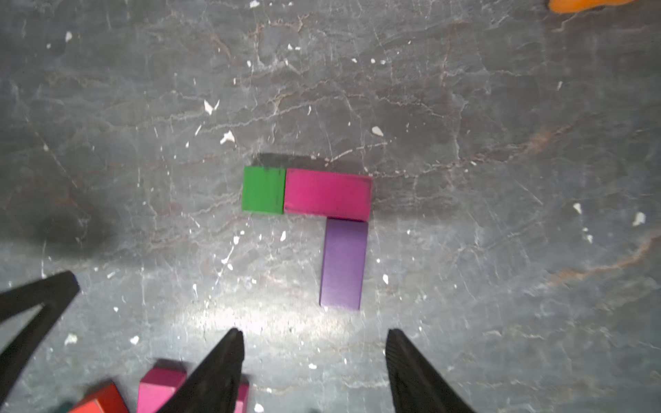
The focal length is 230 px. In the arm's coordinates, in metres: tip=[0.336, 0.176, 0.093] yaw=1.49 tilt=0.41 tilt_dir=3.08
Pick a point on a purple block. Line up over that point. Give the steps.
Purple block: pixel (345, 245)
Going straight down, the gripper lands at: (320, 278)
Offset right in the image ~ 0.017 m
Offset up in the image ~ 0.021 m
Image right, in the arm's axes = (cos(yaw), sin(yaw)) = (cos(1.49), sin(1.49)) = (0.081, 0.997)
Image up, in the arm's axes = (-sin(yaw), cos(yaw)) = (-0.997, 0.081)
Move = offset right * image right + offset up * image up = 0.017 * (0.081, 0.997) + 0.021 * (-0.997, 0.081) = (-0.020, 0.019) m
New position = tip + move = (0.336, 0.176) + (-0.020, 0.019) = (0.316, 0.195) m
Length of the move = sqrt((-0.020)**2 + 0.019**2) = 0.028 m
Lined up already (within 0.02 m)? 0.028 >= 0.02, so no
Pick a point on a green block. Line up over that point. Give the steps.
Green block: pixel (262, 179)
Going straight down, the gripper lands at: (320, 278)
Offset right in the image ~ -0.040 m
Offset up in the image ~ 0.064 m
Image right, in the arm's axes = (cos(yaw), sin(yaw)) = (cos(1.49), sin(1.49)) = (0.081, 0.997)
Image up, in the arm's axes = (-sin(yaw), cos(yaw)) = (-0.997, 0.081)
Move = offset right * image right + offset up * image up = -0.040 * (0.081, 0.997) + 0.064 * (-0.997, 0.081) = (-0.067, -0.035) m
New position = tip + move = (0.336, 0.176) + (-0.067, -0.035) = (0.269, 0.141) m
Length of the move = sqrt((-0.067)**2 + (-0.035)**2) = 0.076 m
Lined up already (within 0.02 m)? 0.076 >= 0.02, so no
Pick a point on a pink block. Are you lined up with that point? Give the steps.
Pink block: pixel (334, 195)
Going straight down, the gripper lands at: (320, 278)
Offset right in the image ~ 0.009 m
Offset up in the image ~ 0.054 m
Image right, in the arm's axes = (cos(yaw), sin(yaw)) = (cos(1.49), sin(1.49)) = (0.081, 0.997)
Image up, in the arm's axes = (-sin(yaw), cos(yaw)) = (-0.997, 0.081)
Move = offset right * image right + offset up * image up = 0.009 * (0.081, 0.997) + 0.054 * (-0.997, 0.081) = (-0.053, 0.013) m
New position = tip + move = (0.336, 0.176) + (-0.053, 0.013) = (0.283, 0.189) m
Length of the move = sqrt((-0.053)**2 + 0.013**2) = 0.055 m
Lined up (within 0.02 m)? 0.055 >= 0.02, so no
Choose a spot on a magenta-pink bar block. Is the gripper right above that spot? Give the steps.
Magenta-pink bar block: pixel (246, 388)
Going straight down, the gripper lands at: (320, 278)
Offset right in the image ~ -0.058 m
Offset up in the image ~ -0.089 m
Image right, in the arm's axes = (cos(yaw), sin(yaw)) = (cos(1.49), sin(1.49)) = (0.081, 0.997)
Image up, in the arm's axes = (-sin(yaw), cos(yaw)) = (-0.997, 0.081)
Move = offset right * image right + offset up * image up = -0.058 * (0.081, 0.997) + (-0.089) * (-0.997, 0.081) = (0.084, -0.065) m
New position = tip + move = (0.336, 0.176) + (0.084, -0.065) = (0.420, 0.111) m
Length of the move = sqrt(0.084**2 + (-0.065)**2) = 0.106 m
Lined up (within 0.02 m)? 0.106 >= 0.02, so no
